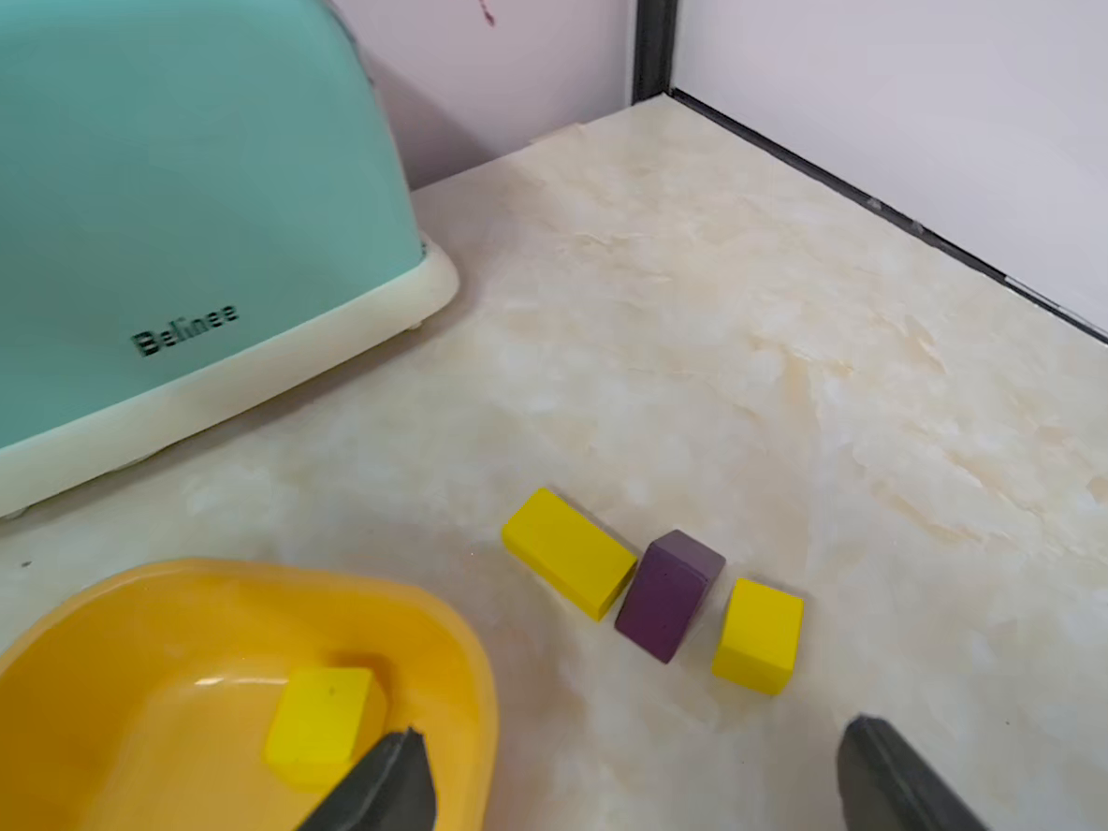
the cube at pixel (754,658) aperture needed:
31 mm.
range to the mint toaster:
253 mm.
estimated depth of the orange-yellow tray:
223 mm.
